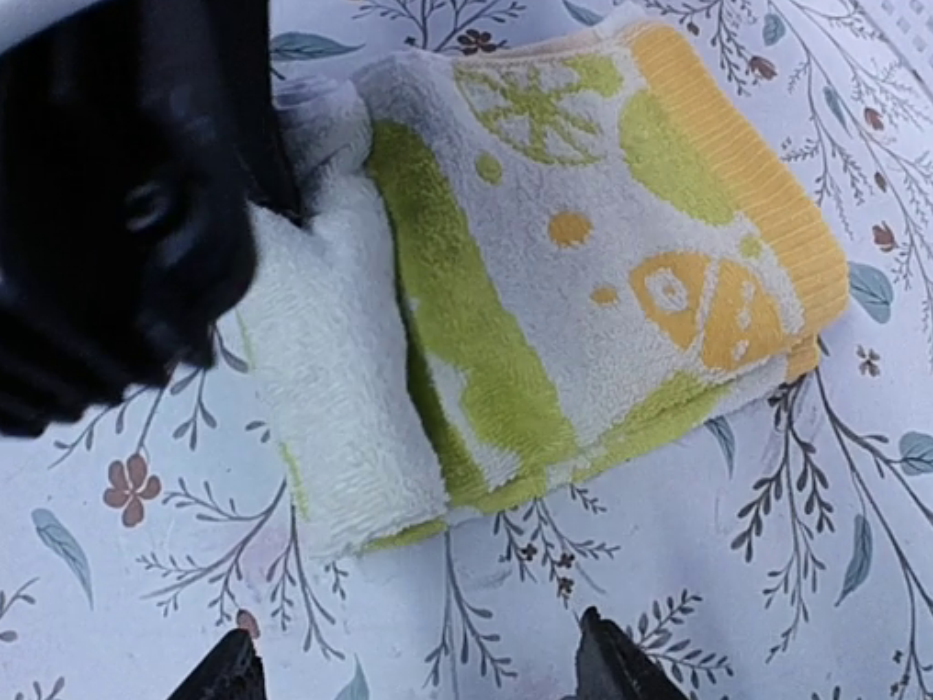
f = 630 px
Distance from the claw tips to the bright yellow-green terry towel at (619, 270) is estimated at 10.0 centimetres.
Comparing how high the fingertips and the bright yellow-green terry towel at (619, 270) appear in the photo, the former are lower.
